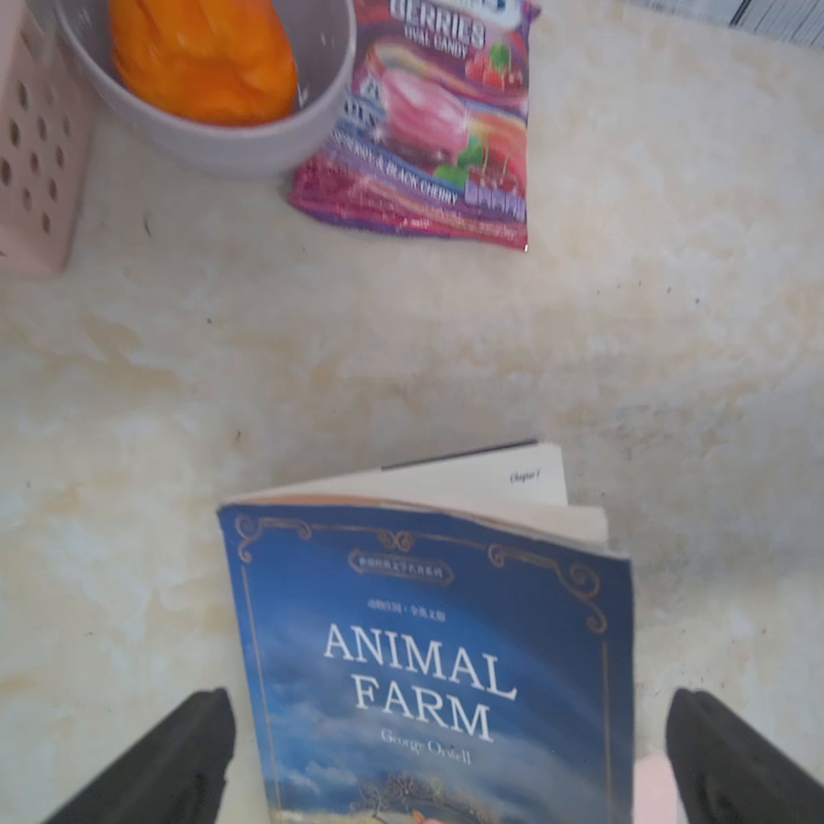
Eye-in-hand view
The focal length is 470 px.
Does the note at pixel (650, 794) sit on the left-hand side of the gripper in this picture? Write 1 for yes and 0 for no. 0
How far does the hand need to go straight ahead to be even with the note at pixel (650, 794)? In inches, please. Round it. 3 inches
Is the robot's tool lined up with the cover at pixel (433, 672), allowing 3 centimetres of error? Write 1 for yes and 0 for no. 0
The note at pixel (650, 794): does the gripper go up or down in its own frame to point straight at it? down
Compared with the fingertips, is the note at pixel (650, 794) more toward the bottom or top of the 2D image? bottom
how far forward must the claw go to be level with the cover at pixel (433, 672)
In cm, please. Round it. 4 centimetres
